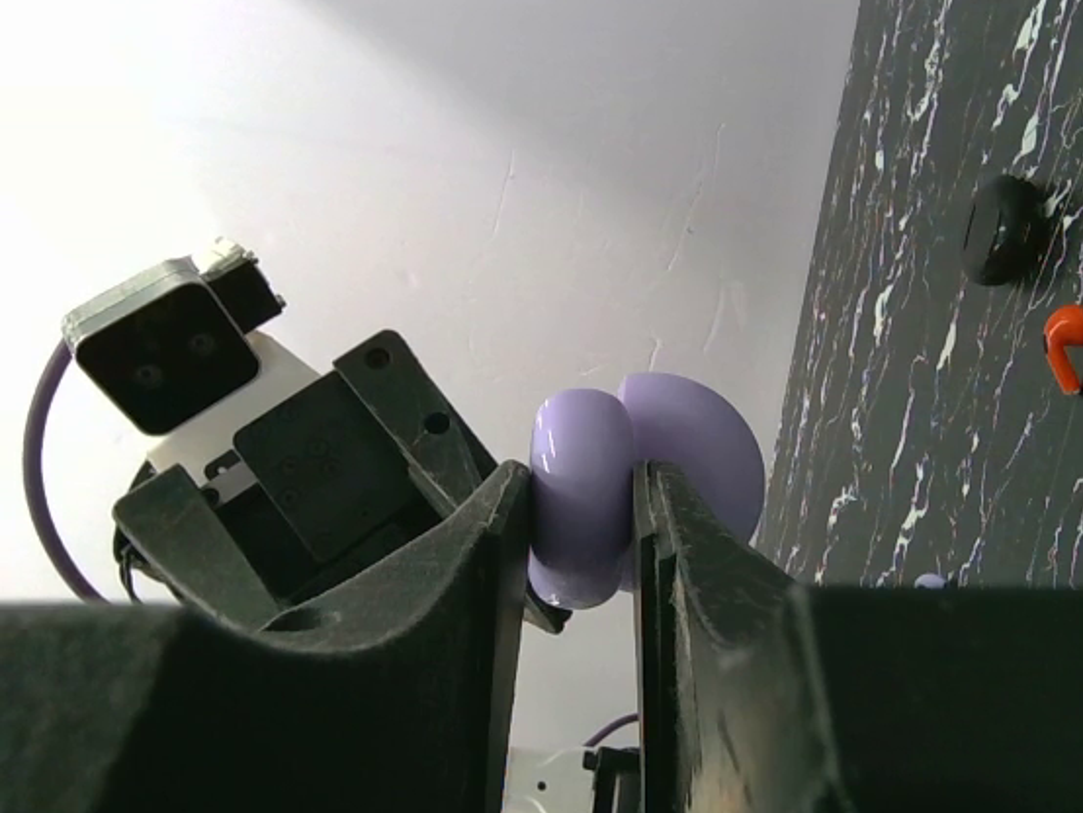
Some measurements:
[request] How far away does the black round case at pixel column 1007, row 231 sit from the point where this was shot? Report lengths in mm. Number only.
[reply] 324
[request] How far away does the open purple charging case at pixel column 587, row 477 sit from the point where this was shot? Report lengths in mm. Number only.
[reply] 140
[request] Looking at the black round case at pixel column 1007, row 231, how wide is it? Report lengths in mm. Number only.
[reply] 35
